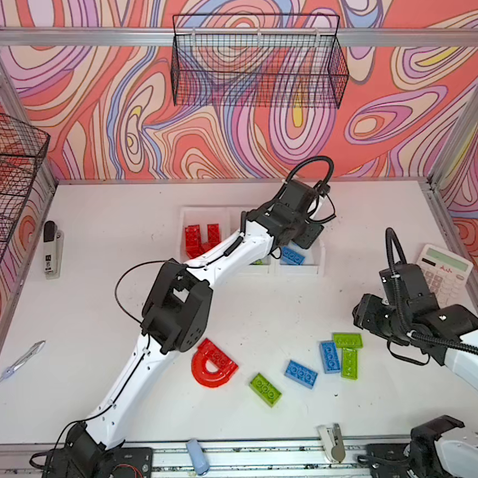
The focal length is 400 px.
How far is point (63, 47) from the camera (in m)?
0.959
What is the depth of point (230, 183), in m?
1.293
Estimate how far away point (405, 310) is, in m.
0.627
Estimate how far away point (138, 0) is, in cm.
89.2
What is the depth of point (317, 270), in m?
0.993
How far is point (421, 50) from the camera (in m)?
0.981
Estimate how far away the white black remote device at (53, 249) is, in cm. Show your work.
Edges: (53, 219), (53, 279)
True size ≈ 16.2 cm
Size in pixels = 279 - 219 = 60 px
Depth = focal length * true size / size in pixels = 400 * 16.2 / 60 = 108.0 cm
